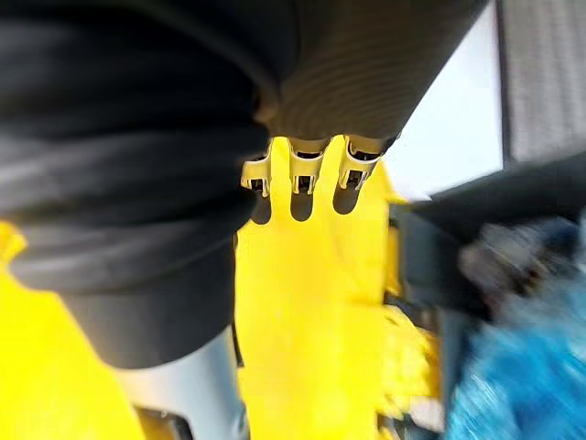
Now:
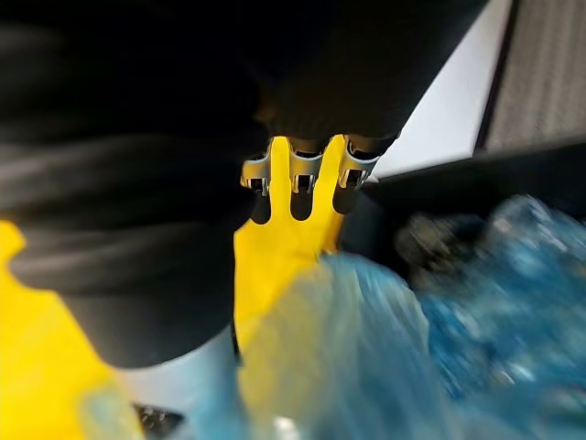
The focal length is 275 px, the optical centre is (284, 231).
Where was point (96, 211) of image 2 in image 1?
on the gripper
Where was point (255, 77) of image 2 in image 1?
on the gripper
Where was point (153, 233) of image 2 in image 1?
on the gripper
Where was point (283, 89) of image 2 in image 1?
on the gripper
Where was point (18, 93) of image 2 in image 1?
on the gripper
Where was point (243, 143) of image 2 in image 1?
on the gripper
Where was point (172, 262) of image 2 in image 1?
on the gripper
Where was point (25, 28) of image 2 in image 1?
on the gripper
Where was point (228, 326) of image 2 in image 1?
on the gripper
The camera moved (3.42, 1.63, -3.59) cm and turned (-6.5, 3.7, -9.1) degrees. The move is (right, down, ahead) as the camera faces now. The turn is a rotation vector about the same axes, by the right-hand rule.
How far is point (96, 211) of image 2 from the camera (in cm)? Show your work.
In image 1: it moves with the camera, so can't triangulate
Estimated depth ≈ 4.1 cm
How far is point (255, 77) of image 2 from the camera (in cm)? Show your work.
In image 1: it moves with the camera, so can't triangulate
Estimated depth ≈ 4.2 cm
